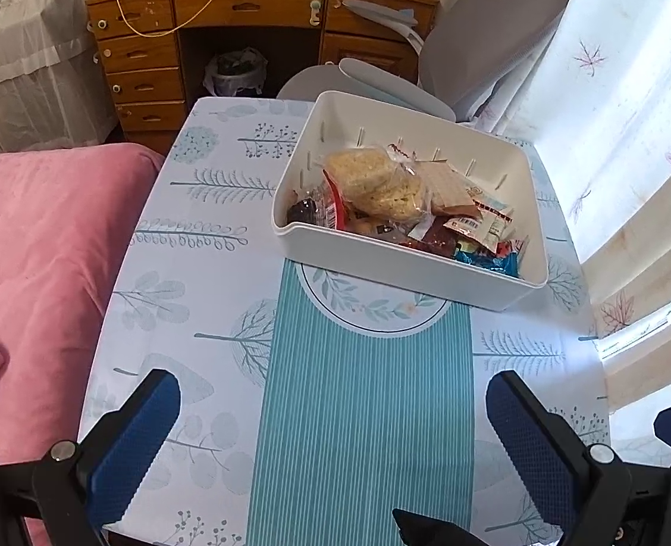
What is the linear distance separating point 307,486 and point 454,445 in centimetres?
16.4

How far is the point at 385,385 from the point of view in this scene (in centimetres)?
38.2

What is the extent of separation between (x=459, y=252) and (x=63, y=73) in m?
1.460

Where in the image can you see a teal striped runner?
(367, 414)

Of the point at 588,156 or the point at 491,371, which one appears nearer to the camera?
the point at 491,371

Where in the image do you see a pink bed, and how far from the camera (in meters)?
(22, 271), 0.511 meters

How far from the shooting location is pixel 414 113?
0.481m

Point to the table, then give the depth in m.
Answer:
(189, 295), 0.404 m

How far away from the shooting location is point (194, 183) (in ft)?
1.593

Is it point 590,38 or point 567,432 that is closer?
point 567,432

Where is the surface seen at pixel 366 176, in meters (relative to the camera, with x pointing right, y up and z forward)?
(0.033, 0.104, 0.385)

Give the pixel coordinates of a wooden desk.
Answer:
(237,9)

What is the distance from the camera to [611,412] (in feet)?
1.263

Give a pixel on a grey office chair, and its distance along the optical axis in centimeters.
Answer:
(486, 21), 64.5 centimeters

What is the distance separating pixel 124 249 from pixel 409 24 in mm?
1000

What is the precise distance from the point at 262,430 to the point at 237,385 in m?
0.054

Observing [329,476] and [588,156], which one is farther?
[588,156]

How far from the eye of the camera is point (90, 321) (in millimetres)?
534

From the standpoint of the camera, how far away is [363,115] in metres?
0.504

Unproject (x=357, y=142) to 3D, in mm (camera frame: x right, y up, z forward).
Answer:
(35, 204, 546)

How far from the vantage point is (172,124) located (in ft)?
4.357

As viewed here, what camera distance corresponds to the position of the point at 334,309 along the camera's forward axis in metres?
0.420

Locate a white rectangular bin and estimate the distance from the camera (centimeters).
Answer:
[391, 268], 40.4 centimeters
